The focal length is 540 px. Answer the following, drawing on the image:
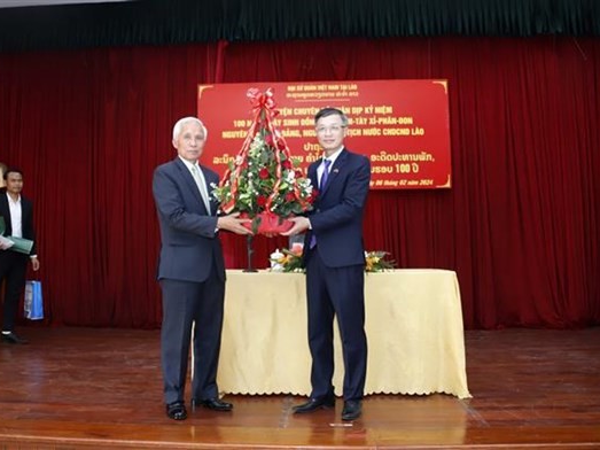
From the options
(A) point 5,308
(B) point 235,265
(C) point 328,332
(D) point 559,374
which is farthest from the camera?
(B) point 235,265

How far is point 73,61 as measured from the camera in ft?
18.0

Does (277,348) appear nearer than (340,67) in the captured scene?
Yes

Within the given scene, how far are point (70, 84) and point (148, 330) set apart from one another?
8.57 ft

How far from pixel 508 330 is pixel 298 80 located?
3.05 meters

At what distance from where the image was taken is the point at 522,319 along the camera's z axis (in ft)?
16.8

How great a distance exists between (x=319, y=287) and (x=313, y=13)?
3483 millimetres

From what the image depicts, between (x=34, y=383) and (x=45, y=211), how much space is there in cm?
289

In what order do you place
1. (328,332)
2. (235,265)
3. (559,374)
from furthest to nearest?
(235,265) → (559,374) → (328,332)

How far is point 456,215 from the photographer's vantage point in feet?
17.0

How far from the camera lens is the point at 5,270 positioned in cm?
431

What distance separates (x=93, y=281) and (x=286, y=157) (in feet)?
11.9

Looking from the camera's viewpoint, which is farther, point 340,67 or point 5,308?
point 340,67

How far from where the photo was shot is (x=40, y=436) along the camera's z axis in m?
2.06

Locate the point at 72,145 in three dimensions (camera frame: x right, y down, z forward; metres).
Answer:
(-2.30, -0.81, 5.44)

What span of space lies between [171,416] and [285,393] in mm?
643

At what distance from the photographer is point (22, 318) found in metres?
5.34

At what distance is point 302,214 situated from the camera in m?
2.44

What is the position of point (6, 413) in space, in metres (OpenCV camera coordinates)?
(-1.31, 0.84, 2.39)

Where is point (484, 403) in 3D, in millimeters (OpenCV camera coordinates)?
(874, 845, 2595)

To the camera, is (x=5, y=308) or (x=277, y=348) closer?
(x=277, y=348)

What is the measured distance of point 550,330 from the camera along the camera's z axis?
4.99 m

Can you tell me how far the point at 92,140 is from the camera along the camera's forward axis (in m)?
5.42
